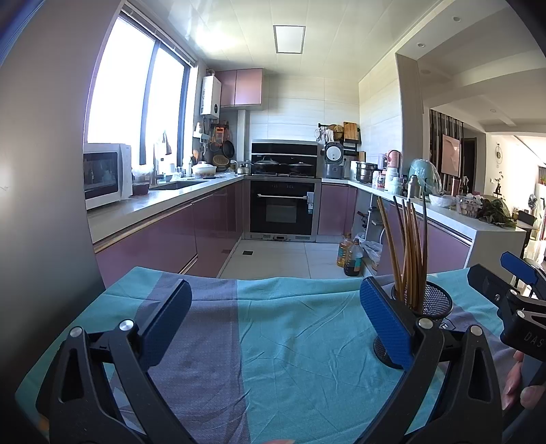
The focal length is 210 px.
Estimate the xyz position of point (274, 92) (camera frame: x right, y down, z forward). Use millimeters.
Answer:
(-4, -1800, 2551)

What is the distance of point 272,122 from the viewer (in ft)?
8.788

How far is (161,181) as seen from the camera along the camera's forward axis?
1494 mm

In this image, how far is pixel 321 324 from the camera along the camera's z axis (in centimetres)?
28.3

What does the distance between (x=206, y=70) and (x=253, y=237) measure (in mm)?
2234

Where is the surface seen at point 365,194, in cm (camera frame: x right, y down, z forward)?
(86.7, -25.6, 187.1)

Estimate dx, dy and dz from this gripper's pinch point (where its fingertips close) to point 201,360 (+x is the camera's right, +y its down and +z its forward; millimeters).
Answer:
(-90, 136, 76)

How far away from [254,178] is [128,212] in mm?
1879

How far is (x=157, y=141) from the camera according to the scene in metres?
1.251

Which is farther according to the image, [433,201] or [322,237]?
[322,237]

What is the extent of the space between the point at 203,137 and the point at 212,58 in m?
1.018

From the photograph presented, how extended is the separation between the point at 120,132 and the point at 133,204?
887 millimetres

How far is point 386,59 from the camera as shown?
1482 millimetres

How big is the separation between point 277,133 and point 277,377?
2874 millimetres

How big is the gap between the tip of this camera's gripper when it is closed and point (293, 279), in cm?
28.0

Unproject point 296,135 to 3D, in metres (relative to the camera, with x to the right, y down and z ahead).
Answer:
(0.286, -1.174, 2.708)

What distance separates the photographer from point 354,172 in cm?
228.5

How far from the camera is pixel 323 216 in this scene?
243.4 cm

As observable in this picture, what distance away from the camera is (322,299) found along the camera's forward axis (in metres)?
0.337

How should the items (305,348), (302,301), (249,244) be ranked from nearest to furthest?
1. (305,348)
2. (302,301)
3. (249,244)

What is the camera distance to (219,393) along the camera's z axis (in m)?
0.163

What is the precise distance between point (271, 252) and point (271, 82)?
2292mm

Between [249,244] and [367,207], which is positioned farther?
[249,244]

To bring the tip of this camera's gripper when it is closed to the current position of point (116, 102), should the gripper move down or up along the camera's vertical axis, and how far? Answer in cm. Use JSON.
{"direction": "up", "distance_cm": 85.2}

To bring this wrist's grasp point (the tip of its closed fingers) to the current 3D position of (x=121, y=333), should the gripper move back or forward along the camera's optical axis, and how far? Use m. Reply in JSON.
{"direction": "back", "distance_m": 0.077}

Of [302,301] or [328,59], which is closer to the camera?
[302,301]

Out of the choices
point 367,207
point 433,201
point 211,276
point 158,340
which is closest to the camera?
point 158,340
